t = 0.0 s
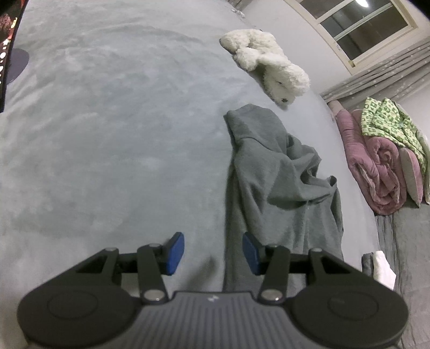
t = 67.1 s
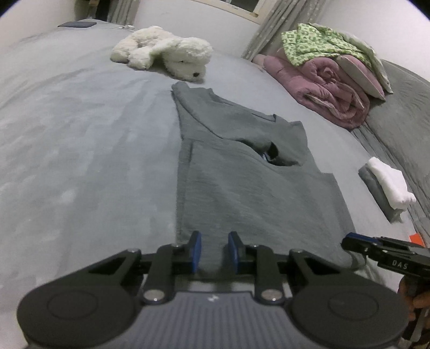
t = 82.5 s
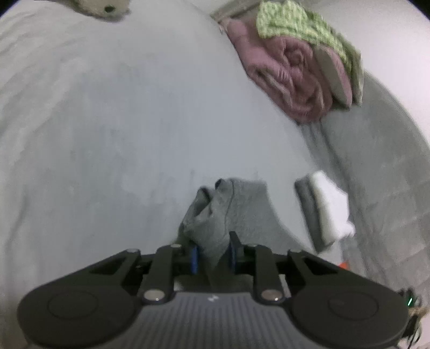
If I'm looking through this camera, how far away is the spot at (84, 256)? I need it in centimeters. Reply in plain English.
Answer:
Approximately 10.5 centimetres.
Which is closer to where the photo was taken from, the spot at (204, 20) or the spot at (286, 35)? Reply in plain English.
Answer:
The spot at (286, 35).
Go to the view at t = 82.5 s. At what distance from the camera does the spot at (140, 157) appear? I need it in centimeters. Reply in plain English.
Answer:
Approximately 17.6 centimetres.
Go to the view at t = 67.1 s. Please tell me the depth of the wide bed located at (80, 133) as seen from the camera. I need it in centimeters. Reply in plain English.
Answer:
Roughly 19.6 centimetres from the viewpoint.
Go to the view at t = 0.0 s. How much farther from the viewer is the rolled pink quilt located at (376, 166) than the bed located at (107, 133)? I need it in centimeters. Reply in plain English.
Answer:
My estimate is 60.1 centimetres.
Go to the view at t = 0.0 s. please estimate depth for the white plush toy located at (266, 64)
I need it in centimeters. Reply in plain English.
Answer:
About 41.3 centimetres.
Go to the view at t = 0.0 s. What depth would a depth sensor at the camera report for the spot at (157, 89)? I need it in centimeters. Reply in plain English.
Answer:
22.4 centimetres or so.
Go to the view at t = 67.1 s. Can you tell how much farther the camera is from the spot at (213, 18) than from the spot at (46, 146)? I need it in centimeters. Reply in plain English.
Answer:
Roughly 152.5 centimetres.
